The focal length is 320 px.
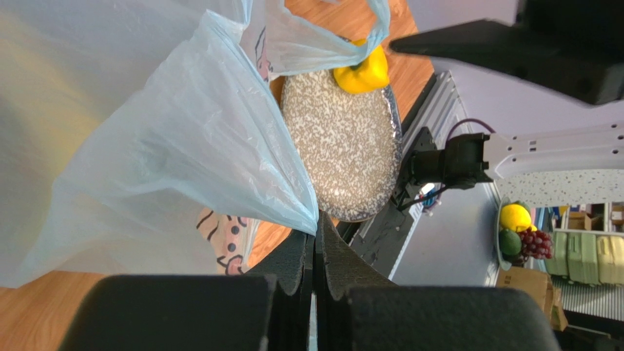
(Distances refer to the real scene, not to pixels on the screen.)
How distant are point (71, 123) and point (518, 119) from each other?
877mm

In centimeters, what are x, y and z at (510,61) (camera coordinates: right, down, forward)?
(10.9, -6.6, 17.6)

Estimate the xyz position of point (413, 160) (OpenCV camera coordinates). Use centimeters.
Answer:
(18.4, -3.5, 60.0)

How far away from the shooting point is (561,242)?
143.72 inches

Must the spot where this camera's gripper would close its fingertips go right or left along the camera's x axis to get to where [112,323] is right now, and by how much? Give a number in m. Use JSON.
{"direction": "left", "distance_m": 0.019}

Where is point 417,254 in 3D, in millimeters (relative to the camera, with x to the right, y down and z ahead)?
(197, 148, 619)

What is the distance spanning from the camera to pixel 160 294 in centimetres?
3.2

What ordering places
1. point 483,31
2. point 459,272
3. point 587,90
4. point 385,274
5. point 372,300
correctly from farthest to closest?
point 459,272
point 385,274
point 483,31
point 587,90
point 372,300

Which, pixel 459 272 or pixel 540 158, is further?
pixel 459 272

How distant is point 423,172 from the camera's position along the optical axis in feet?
1.92

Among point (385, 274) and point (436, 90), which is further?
point (436, 90)

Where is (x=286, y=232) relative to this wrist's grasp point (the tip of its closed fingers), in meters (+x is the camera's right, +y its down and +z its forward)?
(-0.038, 0.051, 0.259)

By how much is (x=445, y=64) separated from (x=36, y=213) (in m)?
0.81

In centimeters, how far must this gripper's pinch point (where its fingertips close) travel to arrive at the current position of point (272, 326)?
11.4

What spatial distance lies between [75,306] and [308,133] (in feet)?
1.00

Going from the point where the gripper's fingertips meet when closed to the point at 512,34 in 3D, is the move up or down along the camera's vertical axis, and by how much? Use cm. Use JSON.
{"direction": "up", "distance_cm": 10.3}

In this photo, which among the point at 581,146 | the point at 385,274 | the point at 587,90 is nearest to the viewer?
the point at 587,90

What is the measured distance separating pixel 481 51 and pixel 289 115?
0.26 m

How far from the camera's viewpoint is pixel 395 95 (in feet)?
1.98

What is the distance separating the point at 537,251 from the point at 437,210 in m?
0.42

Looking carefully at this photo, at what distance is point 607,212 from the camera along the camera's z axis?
11.706 feet

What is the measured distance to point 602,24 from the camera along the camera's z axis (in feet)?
0.49

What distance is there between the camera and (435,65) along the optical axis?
774 mm

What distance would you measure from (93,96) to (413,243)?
0.55 metres

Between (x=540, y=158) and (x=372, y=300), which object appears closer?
(x=372, y=300)

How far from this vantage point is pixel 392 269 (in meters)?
0.56

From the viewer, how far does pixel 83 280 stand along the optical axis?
10.20 inches
